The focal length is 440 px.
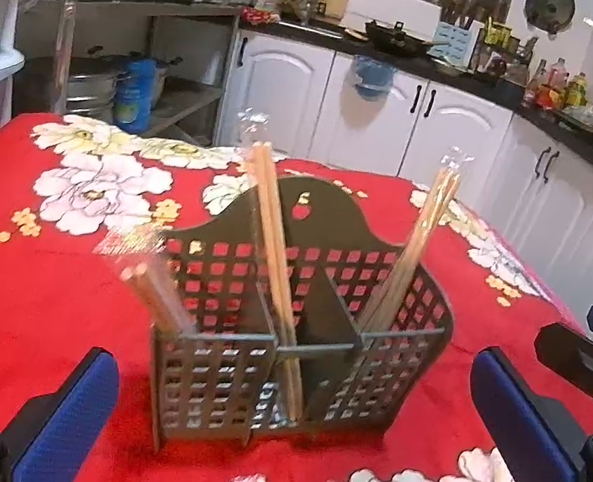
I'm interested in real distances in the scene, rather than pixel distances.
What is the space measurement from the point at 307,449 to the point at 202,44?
1742 mm

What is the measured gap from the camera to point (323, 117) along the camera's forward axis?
70.21 inches

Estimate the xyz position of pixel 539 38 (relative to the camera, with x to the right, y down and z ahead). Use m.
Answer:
(1.318, -1.086, 1.899)

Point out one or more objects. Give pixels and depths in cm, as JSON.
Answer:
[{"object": "scalloped back panel", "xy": [331, 221], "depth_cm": 27.0}]

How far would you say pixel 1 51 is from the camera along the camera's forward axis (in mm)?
536

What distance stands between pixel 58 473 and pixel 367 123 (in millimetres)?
1819

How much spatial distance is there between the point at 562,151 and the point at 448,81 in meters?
0.603

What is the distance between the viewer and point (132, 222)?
17.18 inches

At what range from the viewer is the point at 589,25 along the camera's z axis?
1.771m

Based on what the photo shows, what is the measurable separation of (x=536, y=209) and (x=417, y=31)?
119.5 cm

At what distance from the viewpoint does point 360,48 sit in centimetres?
162.0

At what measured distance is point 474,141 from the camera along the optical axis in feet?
5.710

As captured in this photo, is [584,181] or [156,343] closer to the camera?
[156,343]

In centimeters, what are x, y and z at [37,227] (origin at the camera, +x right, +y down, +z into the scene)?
(-26.3, -1.3, 38.8)

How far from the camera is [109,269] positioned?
37.2cm

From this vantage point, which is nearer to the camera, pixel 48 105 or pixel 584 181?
pixel 48 105

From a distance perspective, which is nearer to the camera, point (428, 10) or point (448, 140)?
point (448, 140)

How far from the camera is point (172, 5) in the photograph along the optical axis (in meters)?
0.998
